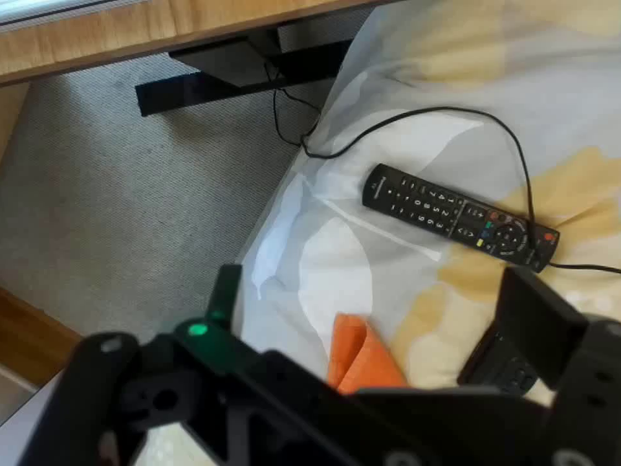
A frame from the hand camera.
1. From this vantage point, how far off is the surface at (87, 221)?
Options: 2350 millimeters | 1398 millimeters | 3951 millimeters | 832 millimeters
1398 millimeters
2. Let me know the depth of the surface at (488, 166).
Options: 1241 millimeters | 526 millimeters | 1906 millimeters | 808 millimeters
526 millimeters
3. Tell me how far into the scene the surface at (62, 218) sits, measured from the camera.
Options: 924 millimeters | 1403 millimeters
1403 millimeters
4. Which is closer to where the photo was taken from, the surface at (33, 166) or the surface at (564, 189)?
Options: the surface at (564, 189) | the surface at (33, 166)
the surface at (564, 189)
5. Which is more close to camera, the surface at (375, 444) or the surface at (61, 62)?
Options: the surface at (375, 444) | the surface at (61, 62)
the surface at (375, 444)
6. If I drew a straight line from the surface at (375, 444) to the surface at (488, 166), how long would it be?
Options: 1358 millimeters | 499 millimeters | 823 millimeters | 303 millimeters
499 millimeters
7. I want to know how far the surface at (61, 62) is from the surface at (33, 166).
Options: 2110 millimeters | 1106 millimeters | 7686 millimeters | 4027 millimeters
1106 millimeters
